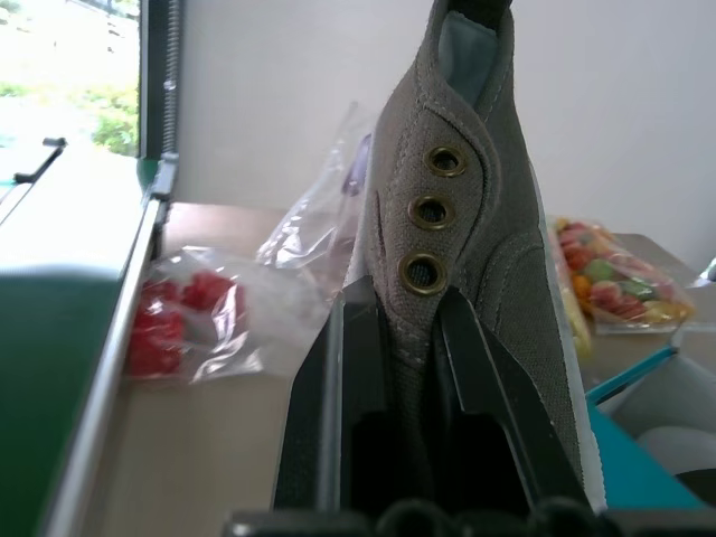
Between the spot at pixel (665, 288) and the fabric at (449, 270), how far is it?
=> about 52.6 centimetres
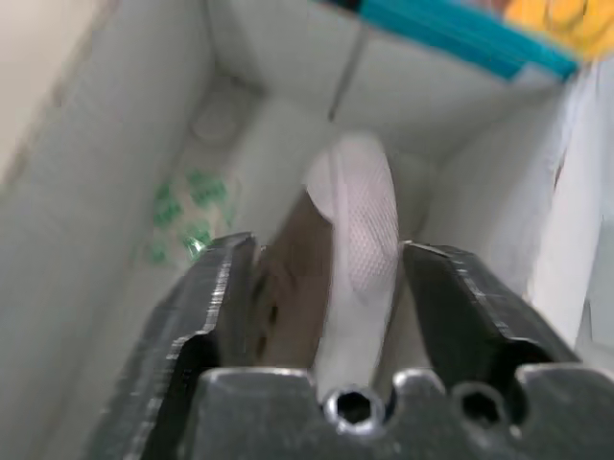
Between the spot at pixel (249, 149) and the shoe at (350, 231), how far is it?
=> about 11.6 centimetres
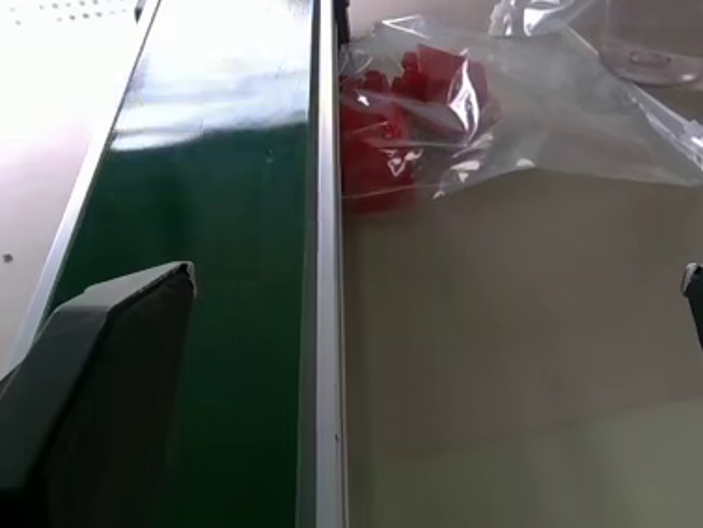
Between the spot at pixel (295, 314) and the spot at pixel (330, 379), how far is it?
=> about 2.4 centimetres
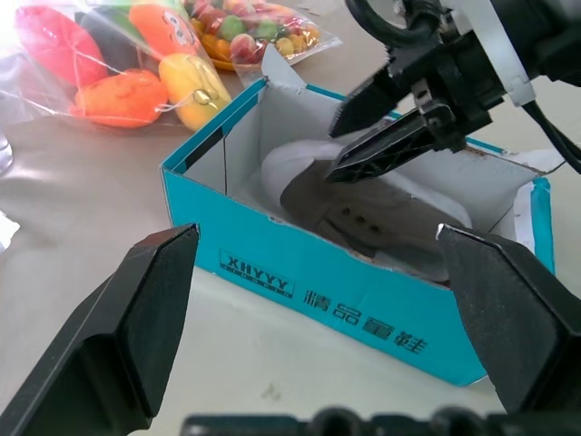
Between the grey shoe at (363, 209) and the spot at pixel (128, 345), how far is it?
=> about 19.5 centimetres
